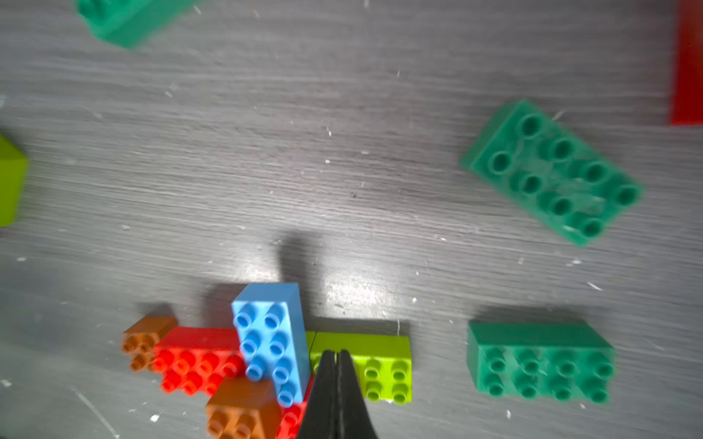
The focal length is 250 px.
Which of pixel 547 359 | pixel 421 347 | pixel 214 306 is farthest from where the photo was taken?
pixel 214 306

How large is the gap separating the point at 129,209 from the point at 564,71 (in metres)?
0.263

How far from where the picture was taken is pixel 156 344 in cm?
17.7

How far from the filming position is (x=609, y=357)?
0.125 meters

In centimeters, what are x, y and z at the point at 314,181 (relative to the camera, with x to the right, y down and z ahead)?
(-1.4, -2.2, 14.4)

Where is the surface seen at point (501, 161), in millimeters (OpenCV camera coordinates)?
(70, -24, 106)

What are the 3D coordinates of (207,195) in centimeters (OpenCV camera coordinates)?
(-8.5, -1.6, 16.0)

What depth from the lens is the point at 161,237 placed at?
177mm

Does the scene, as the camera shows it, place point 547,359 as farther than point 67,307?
No

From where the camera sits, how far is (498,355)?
13.2 centimetres

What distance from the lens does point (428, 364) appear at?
0.165 meters

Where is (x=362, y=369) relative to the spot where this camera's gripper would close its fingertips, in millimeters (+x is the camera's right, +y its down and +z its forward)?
(14, 35, 58)

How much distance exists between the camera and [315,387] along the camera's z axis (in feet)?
0.238

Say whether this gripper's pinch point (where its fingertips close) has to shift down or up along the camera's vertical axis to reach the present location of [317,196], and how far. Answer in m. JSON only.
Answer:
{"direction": "up", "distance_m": 0.064}

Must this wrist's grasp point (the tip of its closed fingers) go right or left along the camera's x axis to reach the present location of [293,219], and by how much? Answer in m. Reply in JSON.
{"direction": "left", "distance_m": 0.029}

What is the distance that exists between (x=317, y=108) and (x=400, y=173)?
5.6 centimetres

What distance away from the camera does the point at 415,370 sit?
16.8 centimetres

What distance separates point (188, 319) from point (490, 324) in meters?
0.216

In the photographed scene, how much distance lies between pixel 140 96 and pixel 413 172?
168mm

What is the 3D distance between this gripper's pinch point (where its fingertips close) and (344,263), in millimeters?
65

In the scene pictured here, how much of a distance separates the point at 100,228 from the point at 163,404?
6.48 inches

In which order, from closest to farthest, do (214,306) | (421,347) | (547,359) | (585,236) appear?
(585,236) < (547,359) < (421,347) < (214,306)

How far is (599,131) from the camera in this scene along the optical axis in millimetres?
112

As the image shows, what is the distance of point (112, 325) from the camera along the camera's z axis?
21.4 cm

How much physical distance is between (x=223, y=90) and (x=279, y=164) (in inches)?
1.89

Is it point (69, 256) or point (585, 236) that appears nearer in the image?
point (585, 236)

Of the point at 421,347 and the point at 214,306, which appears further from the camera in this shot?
the point at 214,306
